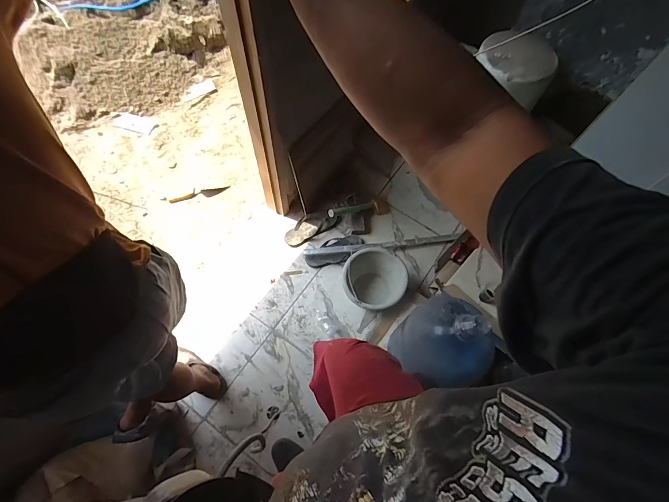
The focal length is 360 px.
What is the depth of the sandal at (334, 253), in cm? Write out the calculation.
Edges: (306, 263), (363, 240)
Actual size ≈ 27.5 cm
Size in pixels = √((363 - 306)² + (263 - 240)²) = 61 px
Depth = focal length · actual size / size in pixels = 360 · 27.5 / 61 = 162.3 cm
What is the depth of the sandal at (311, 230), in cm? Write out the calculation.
Edges: (288, 245), (338, 216)
Actual size ≈ 26.9 cm
Size in pixels = √((338 - 288)² + (245 - 216)²) = 58 px
Depth = focal length · actual size / size in pixels = 360 · 26.9 / 58 = 167.0 cm
